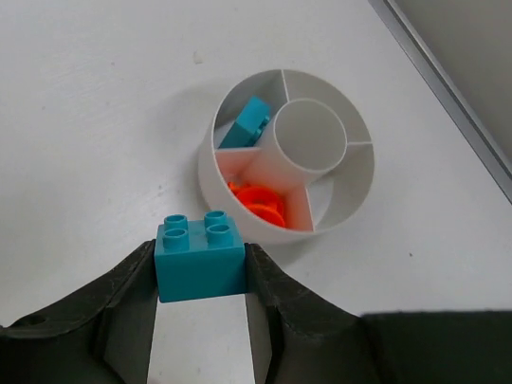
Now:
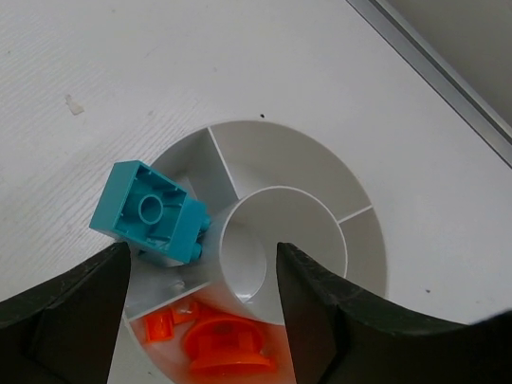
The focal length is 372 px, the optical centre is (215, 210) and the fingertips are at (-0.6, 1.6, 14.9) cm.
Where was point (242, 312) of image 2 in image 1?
[284, 165]
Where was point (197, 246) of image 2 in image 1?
[259, 130]
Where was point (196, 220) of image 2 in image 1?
[259, 115]
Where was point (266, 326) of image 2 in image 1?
[286, 199]
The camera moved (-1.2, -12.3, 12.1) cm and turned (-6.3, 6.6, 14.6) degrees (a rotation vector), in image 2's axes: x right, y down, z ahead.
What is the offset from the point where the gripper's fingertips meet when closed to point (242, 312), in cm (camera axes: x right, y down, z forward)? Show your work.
Match in image 1: (284, 165)
Lens distortion: small
With the camera's turn undone = (284, 165) rotated by (6.3, -6.6, -14.6) degrees = (223, 113)
Parallax in y = 113 - 312 = -199 px
Pixels from centre = 113 - 210 = -97 px
Depth = (focal length * move down - pixels from centre * move ahead) / parallax = (372 * (-12.3) - (-97) * 12.1) / (-199) = (-4575.6 - (-1173.7)) / (-199) = -3401.9 / (-199) = 17.1 cm
Right of the camera = (x - centre x) * depth / focal length = (242 - 215) * 17.1 / 372 = 1.2 cm
Down from the camera = (y - centre y) * depth / focal length = (312 - 210) * 17.1 / 372 = 4.7 cm
Offset = (right, down, depth) - fingertips = (1.2, 4.7, 17.1) - (-0.6, 1.6, 14.9) = (1.8, 3.1, 2.2) cm
Would closing now pinch that exact spot? no
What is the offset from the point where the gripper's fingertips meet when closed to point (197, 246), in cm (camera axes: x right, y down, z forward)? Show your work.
Match in image 1: (259, 130)
Lens distortion: small
With the camera's turn undone = (259, 130) rotated by (6.3, -6.6, -14.6) degrees = (190, 83)
Parallax in y = 83 - 246 = -163 px
Pixels from centre = 83 - 210 = -127 px
Depth = (focal length * move down - pixels from centre * move ahead) / parallax = (372 * (-12.3) - (-127) * 12.1) / (-163) = (-4575.6 - (-1536.7)) / (-163) = -3038.9 / (-163) = 18.6 cm
Right of the camera = (x - centre x) * depth / focal length = (197 - 215) * 18.6 / 372 = -0.9 cm
Down from the camera = (y - centre y) * depth / focal length = (246 - 210) * 18.6 / 372 = 1.8 cm
Offset = (right, down, depth) - fingertips = (-0.9, 1.8, 18.6) - (-0.6, 1.6, 14.9) = (-0.3, 0.2, 3.7) cm
Would closing now pinch that exact spot? no
